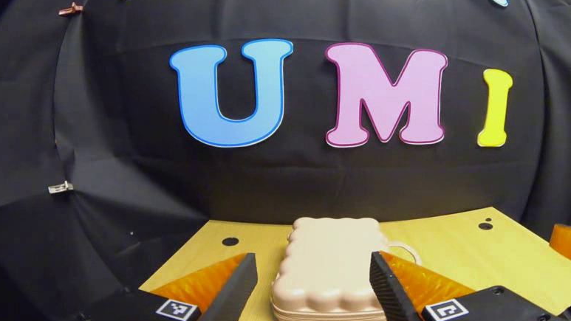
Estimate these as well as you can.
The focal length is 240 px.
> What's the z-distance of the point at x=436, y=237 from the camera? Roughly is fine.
about 0.59 m
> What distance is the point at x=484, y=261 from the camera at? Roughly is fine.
about 0.41 m
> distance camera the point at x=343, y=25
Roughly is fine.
about 0.51 m
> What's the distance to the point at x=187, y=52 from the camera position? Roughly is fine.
about 0.57 m
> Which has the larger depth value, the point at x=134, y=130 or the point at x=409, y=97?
the point at x=134, y=130
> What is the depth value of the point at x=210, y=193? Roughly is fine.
about 0.75 m
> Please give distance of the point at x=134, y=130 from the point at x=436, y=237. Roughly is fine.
about 1.05 m
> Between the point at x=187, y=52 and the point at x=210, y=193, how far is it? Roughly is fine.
about 0.50 m
